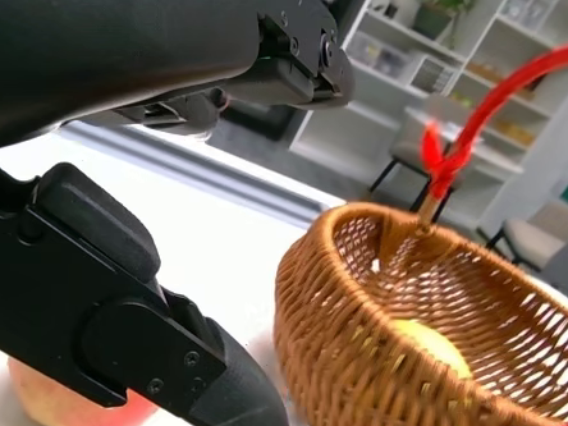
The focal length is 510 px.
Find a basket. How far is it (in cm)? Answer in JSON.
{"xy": [392, 410], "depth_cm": 18.3}
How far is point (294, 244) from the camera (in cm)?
27.4
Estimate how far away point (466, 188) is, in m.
3.82
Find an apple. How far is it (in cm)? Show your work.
Position in the image: (50, 403)
Opposite edges: (14, 390), (140, 425)
Span in the image = √((140 − 14)² + (425 − 390)²) = 131 px
True span ≈ 4.8 cm
Depth = focal length × true span / span in the image = 510 × 4.8 / 131 = 18.7 cm
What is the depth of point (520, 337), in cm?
31.5
